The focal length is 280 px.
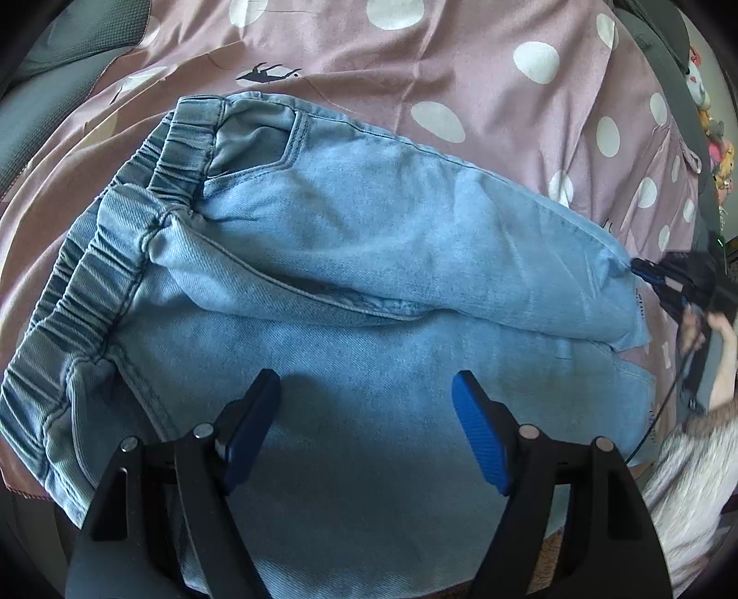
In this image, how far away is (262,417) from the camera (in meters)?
0.085

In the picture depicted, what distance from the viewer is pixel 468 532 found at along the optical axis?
11.3 cm

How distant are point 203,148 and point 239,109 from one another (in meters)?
0.039

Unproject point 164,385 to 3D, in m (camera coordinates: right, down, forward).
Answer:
(-0.082, 0.034, 0.088)

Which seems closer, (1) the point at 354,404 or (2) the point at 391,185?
(1) the point at 354,404

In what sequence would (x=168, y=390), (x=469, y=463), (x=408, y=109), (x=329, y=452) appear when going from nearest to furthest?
(x=168, y=390) < (x=329, y=452) < (x=469, y=463) < (x=408, y=109)

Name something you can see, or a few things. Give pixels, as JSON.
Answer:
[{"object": "pink polka-dot sheet", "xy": [485, 60]}]

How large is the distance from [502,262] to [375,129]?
13.8cm

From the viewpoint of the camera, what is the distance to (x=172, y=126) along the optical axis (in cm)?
11.0

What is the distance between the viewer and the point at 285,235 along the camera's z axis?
0.424 ft

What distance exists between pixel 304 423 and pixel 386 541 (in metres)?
0.073

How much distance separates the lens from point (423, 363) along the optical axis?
0.472ft

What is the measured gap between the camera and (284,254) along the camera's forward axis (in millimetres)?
124

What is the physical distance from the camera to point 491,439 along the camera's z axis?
7.2 cm

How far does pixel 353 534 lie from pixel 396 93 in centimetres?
36.0

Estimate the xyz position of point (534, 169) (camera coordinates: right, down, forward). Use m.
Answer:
(0.199, -0.159, 0.274)

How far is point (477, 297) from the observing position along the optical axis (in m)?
0.143

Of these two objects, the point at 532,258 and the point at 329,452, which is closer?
the point at 329,452
